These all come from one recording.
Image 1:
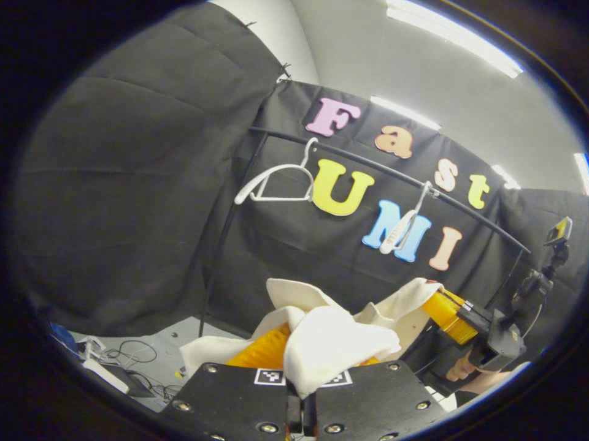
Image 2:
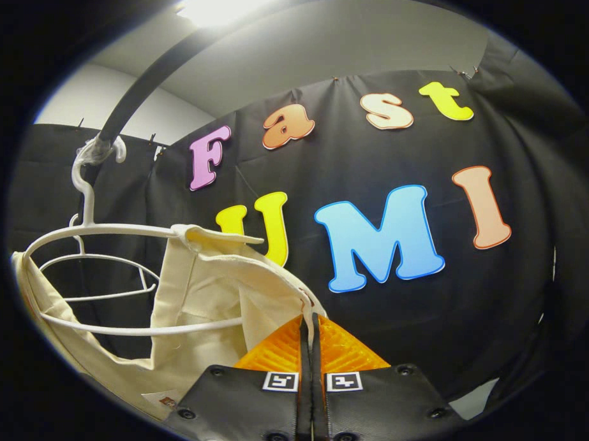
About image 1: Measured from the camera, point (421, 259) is 97.3 centimeters away.
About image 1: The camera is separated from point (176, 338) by 94.3 centimeters.
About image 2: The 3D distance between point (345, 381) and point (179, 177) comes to 109.1 centimeters.
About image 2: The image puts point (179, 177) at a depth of 90.3 centimeters.
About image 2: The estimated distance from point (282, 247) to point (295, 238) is 5.6 centimeters.
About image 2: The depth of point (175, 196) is 88.4 centimeters.
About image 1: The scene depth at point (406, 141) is 102.1 centimeters.
